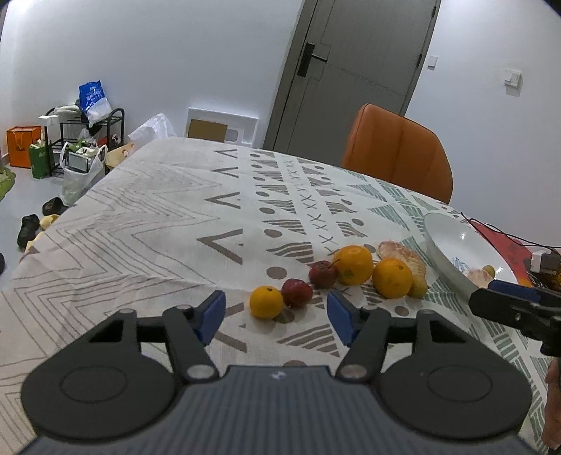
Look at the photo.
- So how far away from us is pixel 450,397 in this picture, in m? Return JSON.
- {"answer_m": 0.042}
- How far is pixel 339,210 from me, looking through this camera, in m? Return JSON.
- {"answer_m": 0.344}
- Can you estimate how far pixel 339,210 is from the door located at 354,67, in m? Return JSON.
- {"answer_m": 1.514}
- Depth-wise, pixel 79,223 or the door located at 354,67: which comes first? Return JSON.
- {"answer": "pixel 79,223"}
